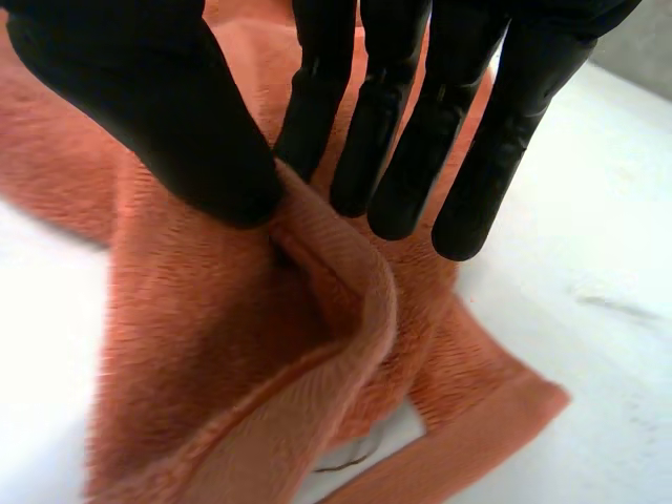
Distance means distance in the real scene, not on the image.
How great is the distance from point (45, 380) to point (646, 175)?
0.396 meters

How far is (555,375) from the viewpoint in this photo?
0.512ft

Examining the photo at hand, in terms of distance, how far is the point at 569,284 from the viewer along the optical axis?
198 mm

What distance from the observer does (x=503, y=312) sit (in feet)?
0.569

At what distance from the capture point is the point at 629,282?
0.693 ft

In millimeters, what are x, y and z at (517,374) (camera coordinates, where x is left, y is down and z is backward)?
(-63, 43, -139)

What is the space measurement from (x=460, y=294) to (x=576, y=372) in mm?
53

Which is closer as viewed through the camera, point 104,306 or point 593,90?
point 104,306

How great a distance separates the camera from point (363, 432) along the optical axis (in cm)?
11.8

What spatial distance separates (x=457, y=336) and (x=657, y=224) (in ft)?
0.695

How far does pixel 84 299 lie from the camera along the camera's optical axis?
0.133 meters

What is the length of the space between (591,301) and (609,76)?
503 millimetres

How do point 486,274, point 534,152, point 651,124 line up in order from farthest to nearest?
point 651,124, point 534,152, point 486,274

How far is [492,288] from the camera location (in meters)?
0.183

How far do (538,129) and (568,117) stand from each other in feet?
0.230

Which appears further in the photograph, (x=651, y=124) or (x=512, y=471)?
(x=651, y=124)

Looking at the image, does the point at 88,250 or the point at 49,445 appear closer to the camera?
the point at 49,445

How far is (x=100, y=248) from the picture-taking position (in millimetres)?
140

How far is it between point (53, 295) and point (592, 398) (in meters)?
0.193

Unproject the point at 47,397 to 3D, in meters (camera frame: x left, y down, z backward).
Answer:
(0.080, 0.042, -0.115)

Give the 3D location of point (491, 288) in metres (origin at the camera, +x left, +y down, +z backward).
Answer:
(-0.071, 0.018, -0.183)

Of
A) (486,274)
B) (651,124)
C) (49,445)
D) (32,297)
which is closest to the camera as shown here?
(49,445)

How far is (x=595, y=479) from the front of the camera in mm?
130
